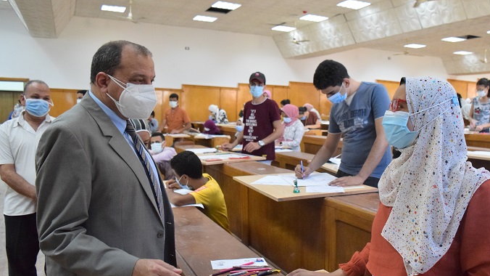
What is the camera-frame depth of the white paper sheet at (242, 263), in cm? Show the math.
Edges: (211, 265), (266, 261)
Physical size across the line of sight ≈ 23.1 cm
Apparent size = √((266 − 211)² + (265 − 261)²) = 55 px
Focal length ≈ 430 px
Depth = focal length × physical size / apparent size = 430 × 23.1 / 55 = 180.6 cm
